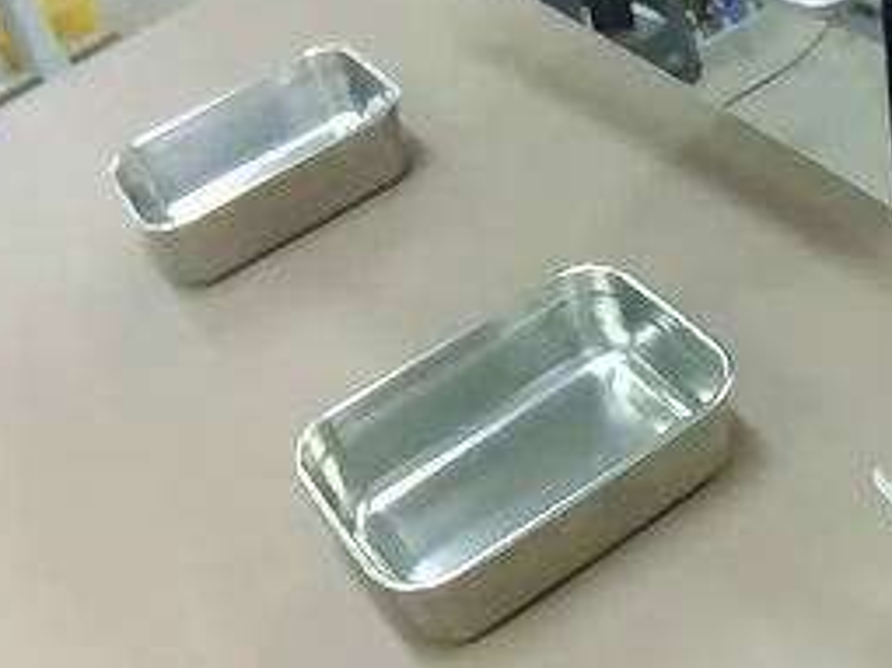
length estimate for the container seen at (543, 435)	7.5 in.
